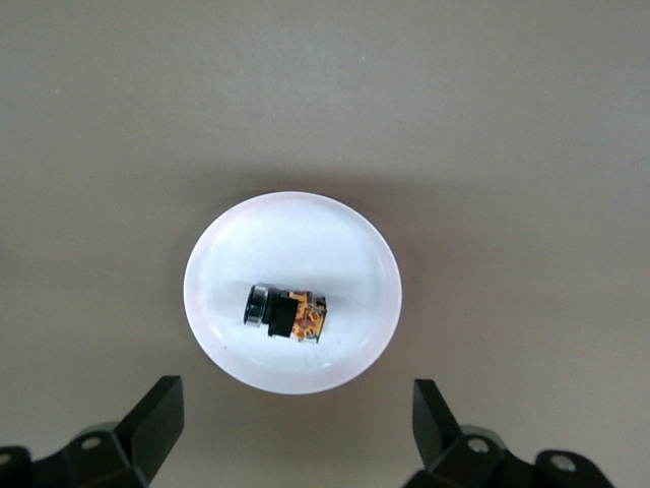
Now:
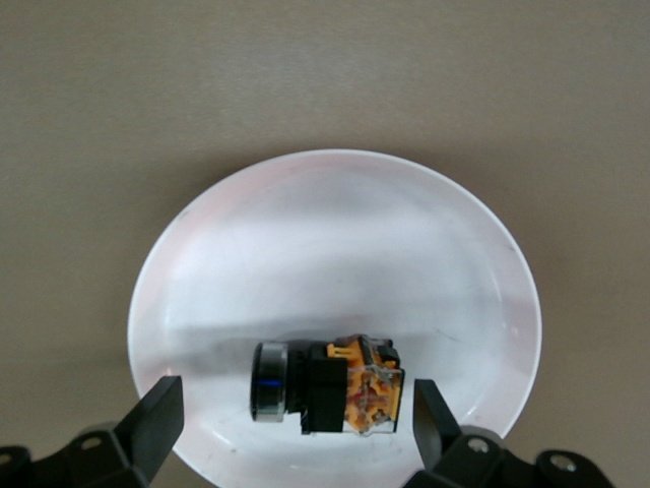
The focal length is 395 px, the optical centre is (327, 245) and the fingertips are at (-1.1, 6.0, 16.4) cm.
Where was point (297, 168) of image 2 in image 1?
[291, 197]
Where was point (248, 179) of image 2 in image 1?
[264, 199]
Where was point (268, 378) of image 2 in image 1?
[256, 303]
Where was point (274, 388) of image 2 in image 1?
[258, 309]
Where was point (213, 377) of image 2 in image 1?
[223, 301]
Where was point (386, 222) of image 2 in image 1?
[332, 233]
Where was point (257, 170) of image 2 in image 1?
[270, 195]
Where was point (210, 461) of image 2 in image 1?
[212, 348]
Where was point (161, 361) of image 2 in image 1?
[198, 287]
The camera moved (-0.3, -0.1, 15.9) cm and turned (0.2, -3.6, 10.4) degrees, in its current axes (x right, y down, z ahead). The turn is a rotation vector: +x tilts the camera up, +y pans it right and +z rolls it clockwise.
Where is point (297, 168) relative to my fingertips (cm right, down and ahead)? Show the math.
Same point in image 1: (291, 197)
Lens distortion: small
With the camera's turn undone = (291, 197) rotated by (-0.2, 3.6, -10.4) degrees = (308, 204)
Shift in y = 204 - 168 = 36 px
Pixels from centre = 204 - 245 = -41 px
Depth = (focal length * move down - pixels from centre * move ahead) / shift = (395 * (-0.1) - (-41) * 15.9) / 36 = (-39.5 - (-651.9)) / 36 = 612.4 / 36 = 17.0 cm
Right of the camera = (x - centre x) * depth / focal length = (297 - 327) * 17.0 / 395 = -1.3 cm
Down from the camera = (y - centre y) * depth / focal length = (168 - 245) * 17.0 / 395 = -3.3 cm
Offset = (right, down, depth) - fingertips = (-1.3, -3.3, 17.0) - (-1.1, 6.0, 16.4) = (-0.2, -9.3, 0.6) cm
Is that point where the fingertips would close? no
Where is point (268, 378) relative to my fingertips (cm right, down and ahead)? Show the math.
Same point in image 1: (256, 303)
Lens distortion: small
With the camera's turn undone = (256, 303) rotated by (-0.2, 3.6, -10.4) degrees = (293, 313)
Shift in y = 313 - 378 = -65 px
Pixels from centre = 313 - 245 = 68 px
Depth = (focal length * move down - pixels from centre * move ahead) / shift = (395 * (-0.1) - 68 * 15.9) / (-65) = (-39.5 - 1081.2) / (-65) = -1120.7 / (-65) = 17.2 cm
Right of the camera = (x - centre x) * depth / focal length = (268 - 327) * 17.2 / 395 = -2.6 cm
Down from the camera = (y - centre y) * depth / focal length = (378 - 245) * 17.2 / 395 = 5.8 cm
Offset = (right, down, depth) - fingertips = (-2.6, 5.8, 17.2) - (-1.1, 6.0, 16.4) = (-1.5, -0.2, 0.8) cm
Is that point where the fingertips would close? maybe
